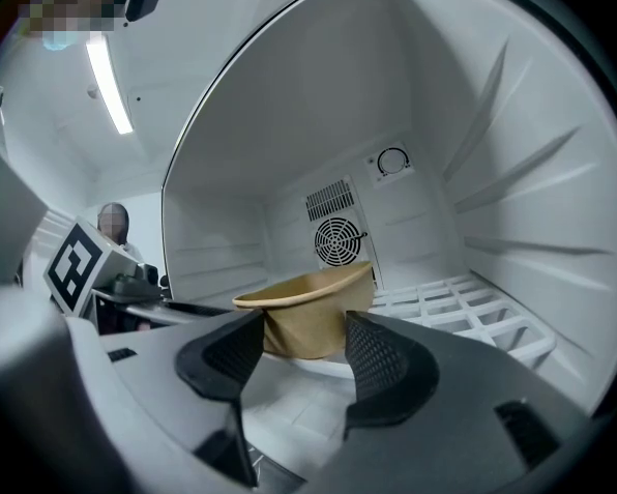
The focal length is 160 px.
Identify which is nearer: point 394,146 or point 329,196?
point 394,146

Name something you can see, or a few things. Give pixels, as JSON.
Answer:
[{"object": "wire shelf", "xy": [472, 309]}]

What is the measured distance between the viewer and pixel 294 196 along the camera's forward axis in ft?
0.994

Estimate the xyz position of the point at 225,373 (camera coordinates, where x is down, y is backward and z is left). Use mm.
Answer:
(57, -55, 37)

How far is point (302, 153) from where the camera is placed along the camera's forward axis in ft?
0.694

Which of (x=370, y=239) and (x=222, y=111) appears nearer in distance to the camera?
(x=222, y=111)

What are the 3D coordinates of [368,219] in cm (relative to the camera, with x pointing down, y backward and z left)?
(-4.3, -22.8, -9.2)

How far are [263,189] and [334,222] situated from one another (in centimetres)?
15.6

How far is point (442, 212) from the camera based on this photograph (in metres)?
0.165

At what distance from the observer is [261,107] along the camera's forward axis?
11.8 cm

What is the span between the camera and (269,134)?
0.158m

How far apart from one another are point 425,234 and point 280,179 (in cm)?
25.6

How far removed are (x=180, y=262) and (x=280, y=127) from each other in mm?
241

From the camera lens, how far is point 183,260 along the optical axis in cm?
20.9

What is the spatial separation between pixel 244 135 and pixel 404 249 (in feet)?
0.841

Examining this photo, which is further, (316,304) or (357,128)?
(357,128)

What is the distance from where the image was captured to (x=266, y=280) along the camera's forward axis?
33.6cm

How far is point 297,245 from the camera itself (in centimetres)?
30.8
